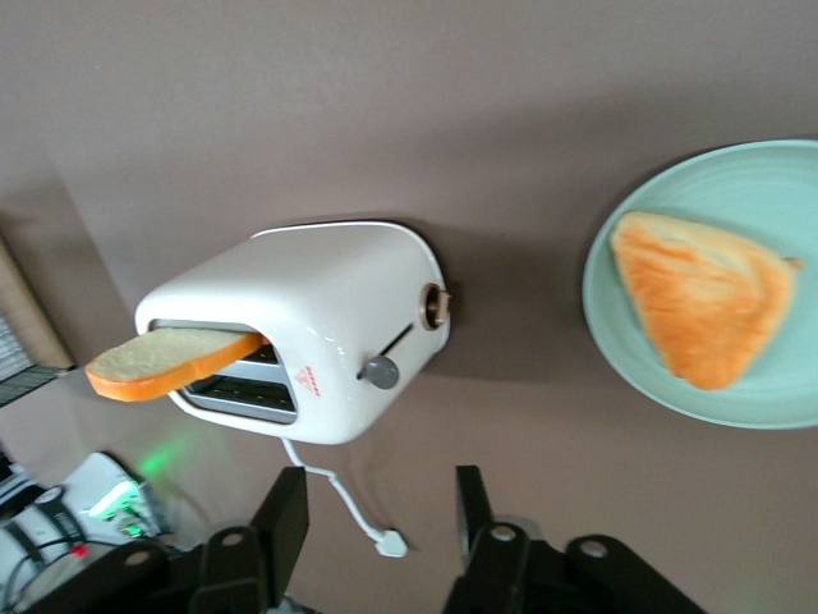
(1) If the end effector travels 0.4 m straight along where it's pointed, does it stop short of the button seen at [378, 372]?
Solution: No.
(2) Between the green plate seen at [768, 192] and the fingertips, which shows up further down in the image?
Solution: The fingertips are further down in the image.
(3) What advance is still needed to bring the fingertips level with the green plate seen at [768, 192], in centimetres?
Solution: Estimated 14.9 cm.
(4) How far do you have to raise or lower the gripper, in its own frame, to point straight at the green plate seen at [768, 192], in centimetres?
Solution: Go 10.4 cm up.
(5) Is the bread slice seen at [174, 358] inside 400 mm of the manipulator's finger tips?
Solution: Yes.
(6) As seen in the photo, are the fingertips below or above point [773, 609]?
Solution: In the photo, the fingertips are above point [773, 609].
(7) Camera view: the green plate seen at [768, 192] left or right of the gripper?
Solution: I'm going with right.
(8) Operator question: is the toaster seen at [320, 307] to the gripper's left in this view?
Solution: Yes.
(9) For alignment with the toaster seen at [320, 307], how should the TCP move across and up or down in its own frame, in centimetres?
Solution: Move 5.2 cm left and 3.2 cm up.
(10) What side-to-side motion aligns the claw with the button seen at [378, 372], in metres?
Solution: 0.014 m left or so.
